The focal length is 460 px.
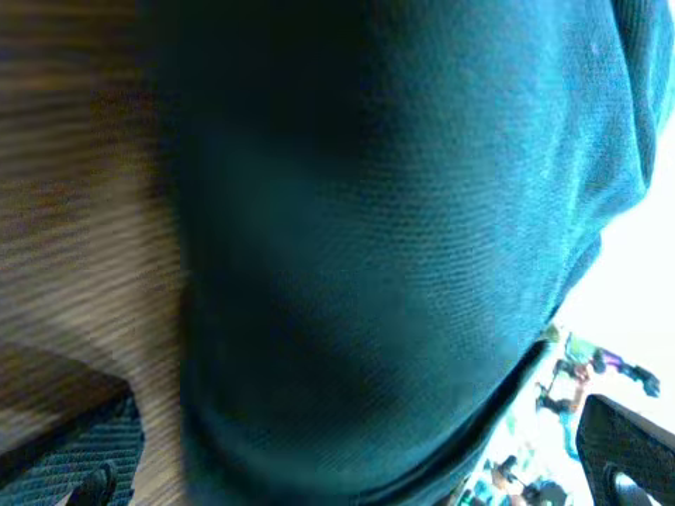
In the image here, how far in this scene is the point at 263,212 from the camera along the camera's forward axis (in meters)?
0.072

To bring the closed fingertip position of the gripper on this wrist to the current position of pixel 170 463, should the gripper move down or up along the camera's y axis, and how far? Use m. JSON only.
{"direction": "down", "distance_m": 0.020}

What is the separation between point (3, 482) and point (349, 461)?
0.056 meters

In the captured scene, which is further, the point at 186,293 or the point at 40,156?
the point at 186,293

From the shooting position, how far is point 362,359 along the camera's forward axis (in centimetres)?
7.9

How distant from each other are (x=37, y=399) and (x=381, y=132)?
0.075 metres

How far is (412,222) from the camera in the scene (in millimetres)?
68

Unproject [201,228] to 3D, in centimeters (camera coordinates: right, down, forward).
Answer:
(-2.4, -0.4, 8.1)

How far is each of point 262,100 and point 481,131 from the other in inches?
1.29

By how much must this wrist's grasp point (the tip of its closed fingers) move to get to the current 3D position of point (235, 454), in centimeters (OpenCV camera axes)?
(-2.6, 0.9, 0.3)

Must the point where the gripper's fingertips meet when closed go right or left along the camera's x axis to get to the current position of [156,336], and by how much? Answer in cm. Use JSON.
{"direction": "left", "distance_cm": 4.2}

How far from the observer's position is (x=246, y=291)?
79 mm

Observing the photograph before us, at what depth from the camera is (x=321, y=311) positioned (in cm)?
7.5

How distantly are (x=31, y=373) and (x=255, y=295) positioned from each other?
4.0cm

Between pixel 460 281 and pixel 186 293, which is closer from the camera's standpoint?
pixel 460 281

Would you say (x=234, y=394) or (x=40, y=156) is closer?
(x=40, y=156)

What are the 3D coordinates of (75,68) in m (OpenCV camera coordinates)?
(-0.038, -0.027, 0.067)

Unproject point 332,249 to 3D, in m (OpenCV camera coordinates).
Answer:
(-0.001, -0.001, 0.070)

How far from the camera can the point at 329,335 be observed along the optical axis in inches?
3.04

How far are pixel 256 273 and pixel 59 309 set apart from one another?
3.4 cm

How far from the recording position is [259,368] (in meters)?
0.085

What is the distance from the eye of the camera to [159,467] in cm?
11.5

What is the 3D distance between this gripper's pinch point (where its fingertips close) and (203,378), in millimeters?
33

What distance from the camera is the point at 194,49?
69 millimetres
